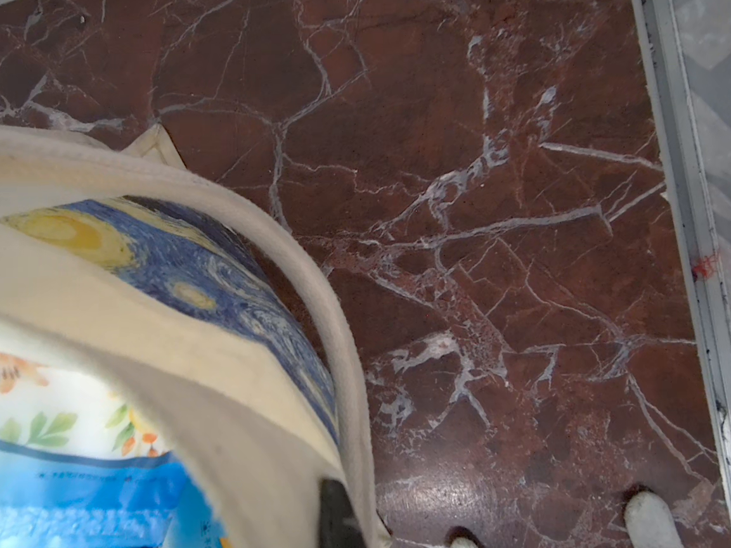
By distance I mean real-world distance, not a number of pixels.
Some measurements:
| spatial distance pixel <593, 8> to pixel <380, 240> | 8.4 in |
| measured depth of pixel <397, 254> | 13.1 in |
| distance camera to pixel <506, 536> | 14.1 in |
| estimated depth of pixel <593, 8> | 12.6 in |
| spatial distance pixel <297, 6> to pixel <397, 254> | 7.6 in |
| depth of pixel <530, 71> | 12.7 in |
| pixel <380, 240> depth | 13.1 in |
